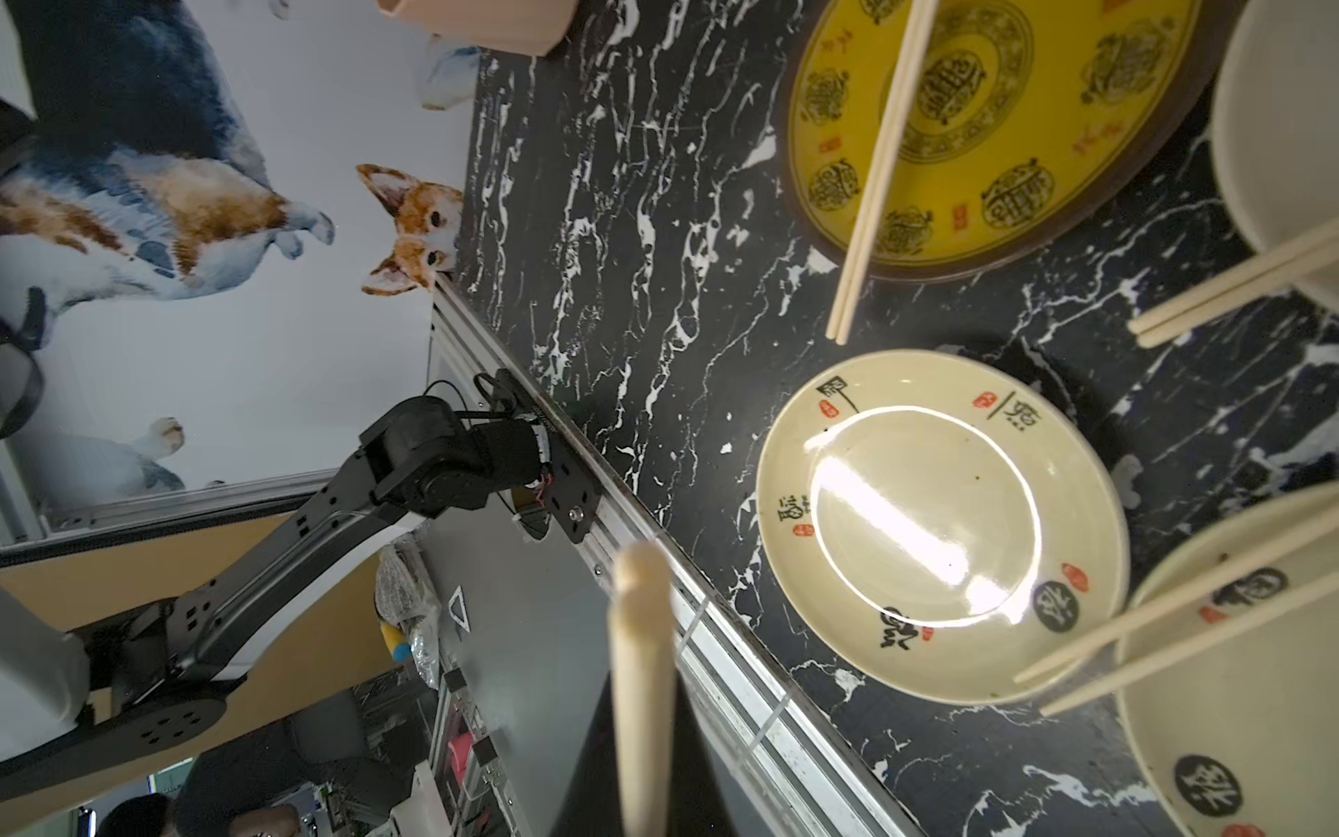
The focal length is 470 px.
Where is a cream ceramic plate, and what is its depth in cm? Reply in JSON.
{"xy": [941, 515], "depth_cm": 21.7}
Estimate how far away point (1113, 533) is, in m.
0.17
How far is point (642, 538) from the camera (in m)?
0.39
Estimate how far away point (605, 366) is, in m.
0.40
